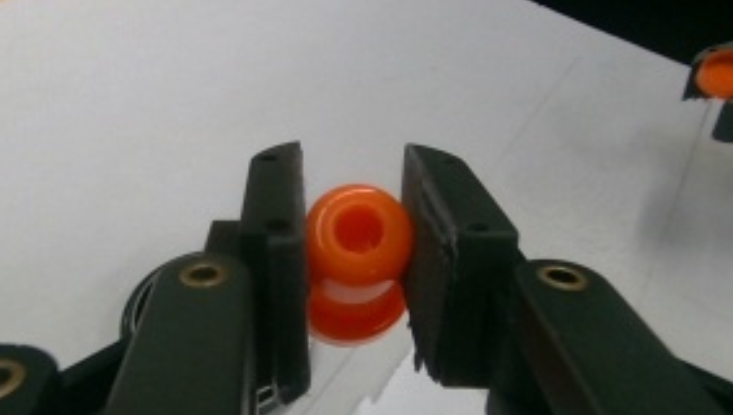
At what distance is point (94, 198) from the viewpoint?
23.7 cm

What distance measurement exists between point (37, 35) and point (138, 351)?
321mm

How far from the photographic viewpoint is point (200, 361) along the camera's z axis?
0.06 metres

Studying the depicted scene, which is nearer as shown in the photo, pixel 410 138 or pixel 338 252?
pixel 338 252

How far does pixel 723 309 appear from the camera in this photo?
0.28m

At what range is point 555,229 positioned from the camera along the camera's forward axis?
0.960ft

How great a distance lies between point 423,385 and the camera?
0.692 feet

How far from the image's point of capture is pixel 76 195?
0.23 meters

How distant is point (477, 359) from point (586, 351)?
0.087 ft

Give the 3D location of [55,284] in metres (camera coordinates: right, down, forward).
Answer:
(-0.119, 0.029, 0.203)

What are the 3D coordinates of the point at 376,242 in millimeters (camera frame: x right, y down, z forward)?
(2, 6, 102)

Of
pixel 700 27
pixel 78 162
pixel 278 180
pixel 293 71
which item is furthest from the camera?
pixel 700 27

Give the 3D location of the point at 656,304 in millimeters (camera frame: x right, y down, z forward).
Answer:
(134, 46, 271)

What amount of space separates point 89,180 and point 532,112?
0.26 meters

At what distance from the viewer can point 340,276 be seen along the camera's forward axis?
0.10 meters

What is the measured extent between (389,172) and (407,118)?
0.05 meters

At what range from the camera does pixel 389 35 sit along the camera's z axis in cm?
39.7

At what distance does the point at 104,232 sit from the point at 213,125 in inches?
3.46

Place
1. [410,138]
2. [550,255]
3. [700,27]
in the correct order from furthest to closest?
1. [700,27]
2. [410,138]
3. [550,255]

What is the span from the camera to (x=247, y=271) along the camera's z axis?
76 millimetres

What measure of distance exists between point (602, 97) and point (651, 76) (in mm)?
65

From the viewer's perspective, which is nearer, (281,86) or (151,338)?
(151,338)

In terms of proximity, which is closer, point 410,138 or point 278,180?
point 278,180
